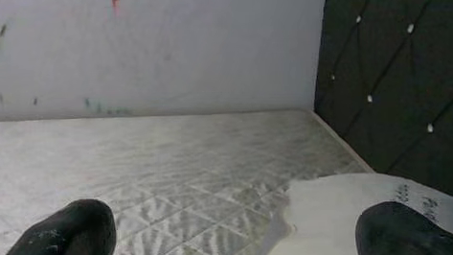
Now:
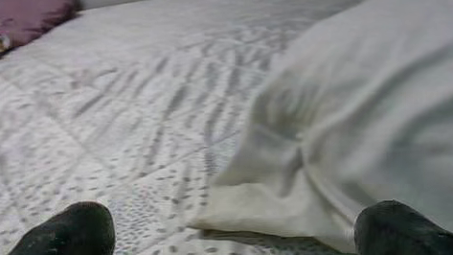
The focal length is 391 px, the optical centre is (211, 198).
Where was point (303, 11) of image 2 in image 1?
[200, 176]
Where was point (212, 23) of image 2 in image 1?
[118, 179]
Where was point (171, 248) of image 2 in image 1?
out of view
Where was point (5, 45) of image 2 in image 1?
out of view
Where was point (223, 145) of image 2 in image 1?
out of view
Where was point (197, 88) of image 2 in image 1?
out of view
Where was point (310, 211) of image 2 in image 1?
out of view
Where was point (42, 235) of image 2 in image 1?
on the gripper
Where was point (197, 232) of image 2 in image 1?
out of view
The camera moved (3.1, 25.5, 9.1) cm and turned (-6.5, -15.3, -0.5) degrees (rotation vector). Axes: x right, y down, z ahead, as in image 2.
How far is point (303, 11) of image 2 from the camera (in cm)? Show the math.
In image 1: (200, 176)
Lens distortion: small
Without the rotation = (200, 176) rotated by (6.5, 15.3, 0.5) degrees = (307, 130)
Shift in y = 130 − 11 = 119 px
Pixels from centre = 130 − 198 = -68 px
Depth = (focal length × move down − pixels from centre × move ahead) ÷ shift = (391 × 25.5 − (-68) × 9.1) ÷ 119 = (9970.5 − (-618.8)) ÷ 119 = 10589.3 ÷ 119 = 89.0 cm
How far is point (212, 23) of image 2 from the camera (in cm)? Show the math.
In image 1: (118, 179)
Lens distortion: small
Without the rotation = (118, 179) rotated by (6.5, 15.3, 0.5) degrees = (224, 135)
Shift in y = 135 − 23 = 112 px
Pixels from centre = 135 − 198 = -63 px
Depth = (focal length × move down − pixels from centre × move ahead) ÷ shift = (391 × 25.5 − (-63) × 9.1) ÷ 112 = (9970.5 − (-573.3)) ÷ 112 = 10543.8 ÷ 112 = 94.1 cm
